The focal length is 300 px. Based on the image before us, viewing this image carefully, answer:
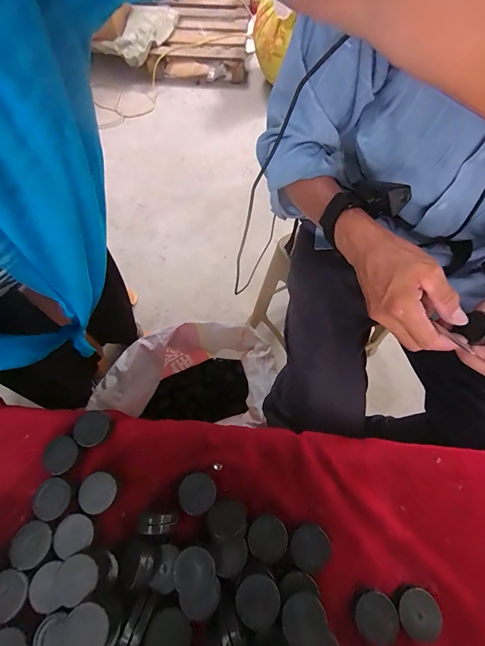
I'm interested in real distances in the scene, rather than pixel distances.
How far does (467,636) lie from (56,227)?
44.8 cm

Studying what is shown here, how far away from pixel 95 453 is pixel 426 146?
0.487 metres

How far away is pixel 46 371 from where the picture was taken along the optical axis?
0.878 meters

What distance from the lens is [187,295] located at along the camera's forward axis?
3.940ft

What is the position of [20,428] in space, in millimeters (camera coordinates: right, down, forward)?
(-220, 105, 299)

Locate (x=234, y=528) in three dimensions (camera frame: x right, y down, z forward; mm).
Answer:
(-7, 175, 256)

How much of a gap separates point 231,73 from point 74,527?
214.7 cm

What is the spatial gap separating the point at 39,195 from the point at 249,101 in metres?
1.841

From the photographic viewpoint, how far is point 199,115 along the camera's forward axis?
1.664m

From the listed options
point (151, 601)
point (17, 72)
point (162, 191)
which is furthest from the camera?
point (162, 191)

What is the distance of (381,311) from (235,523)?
243mm

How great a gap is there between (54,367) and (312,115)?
92.0cm

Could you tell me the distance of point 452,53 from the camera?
0.207 m

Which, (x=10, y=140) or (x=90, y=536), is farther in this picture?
(x=90, y=536)

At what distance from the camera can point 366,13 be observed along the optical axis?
0.196 m

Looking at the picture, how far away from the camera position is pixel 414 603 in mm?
239

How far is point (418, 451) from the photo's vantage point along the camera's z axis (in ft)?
0.979

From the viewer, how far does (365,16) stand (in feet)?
0.654

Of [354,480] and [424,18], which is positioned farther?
[354,480]

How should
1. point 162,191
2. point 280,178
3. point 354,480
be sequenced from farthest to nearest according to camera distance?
1. point 162,191
2. point 280,178
3. point 354,480

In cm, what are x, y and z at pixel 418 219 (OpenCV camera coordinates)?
(24.3, -14.3, 41.7)

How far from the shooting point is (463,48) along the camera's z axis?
202mm

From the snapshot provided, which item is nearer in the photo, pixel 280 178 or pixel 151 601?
pixel 151 601
